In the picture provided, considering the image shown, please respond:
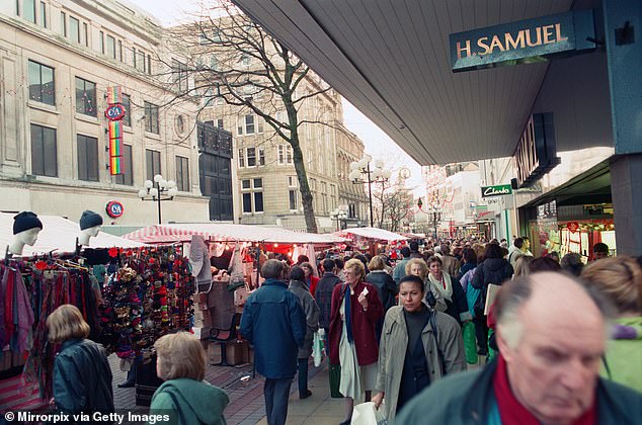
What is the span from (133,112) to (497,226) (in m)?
25.6

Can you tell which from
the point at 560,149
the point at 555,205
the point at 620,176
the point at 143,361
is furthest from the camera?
the point at 555,205

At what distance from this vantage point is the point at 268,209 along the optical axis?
60.3m

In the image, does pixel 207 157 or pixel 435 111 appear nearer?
pixel 435 111

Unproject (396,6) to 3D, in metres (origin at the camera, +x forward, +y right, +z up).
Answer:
(5.98, 0.85, 2.32)

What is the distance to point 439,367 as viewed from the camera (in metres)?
4.09

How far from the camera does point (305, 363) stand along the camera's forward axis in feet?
25.2

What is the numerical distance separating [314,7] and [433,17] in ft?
4.78

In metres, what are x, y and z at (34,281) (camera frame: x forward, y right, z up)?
(5.99, -3.23, -0.78)

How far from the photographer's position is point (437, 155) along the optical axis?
18.2 m

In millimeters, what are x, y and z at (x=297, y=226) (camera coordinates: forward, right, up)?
(59656, -2676, -1537)

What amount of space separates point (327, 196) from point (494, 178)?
3781 centimetres

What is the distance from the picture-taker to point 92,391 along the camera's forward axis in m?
4.40

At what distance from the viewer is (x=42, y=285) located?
604cm

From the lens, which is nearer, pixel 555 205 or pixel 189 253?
pixel 189 253

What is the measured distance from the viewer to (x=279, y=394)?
5863mm

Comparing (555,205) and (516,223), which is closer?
(555,205)

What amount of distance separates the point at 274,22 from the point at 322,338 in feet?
14.7

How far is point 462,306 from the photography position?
6.25 meters

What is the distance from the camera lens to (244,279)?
11.9m

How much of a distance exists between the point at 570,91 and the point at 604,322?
22.5ft

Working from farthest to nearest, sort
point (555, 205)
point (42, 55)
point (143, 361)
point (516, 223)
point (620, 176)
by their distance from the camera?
point (42, 55) → point (516, 223) → point (555, 205) → point (143, 361) → point (620, 176)

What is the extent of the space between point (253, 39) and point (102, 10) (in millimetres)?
15353
